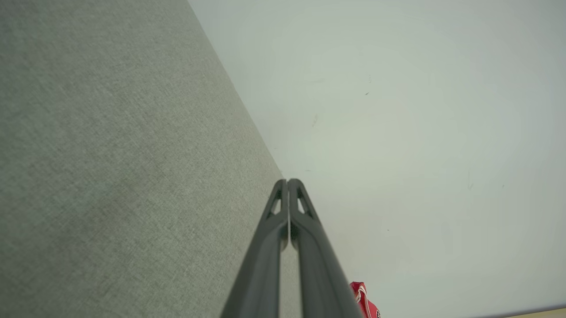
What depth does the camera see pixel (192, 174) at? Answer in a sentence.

I'd say 19.2 centimeters.

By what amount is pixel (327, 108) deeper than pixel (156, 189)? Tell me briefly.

Around 47.3 centimeters deeper.

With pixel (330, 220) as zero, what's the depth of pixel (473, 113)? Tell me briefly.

Looks like -24.0 centimeters.

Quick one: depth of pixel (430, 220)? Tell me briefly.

81.5 centimeters from the camera.

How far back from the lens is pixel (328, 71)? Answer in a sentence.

Pixel (328, 71) sits about 57.8 centimeters away.

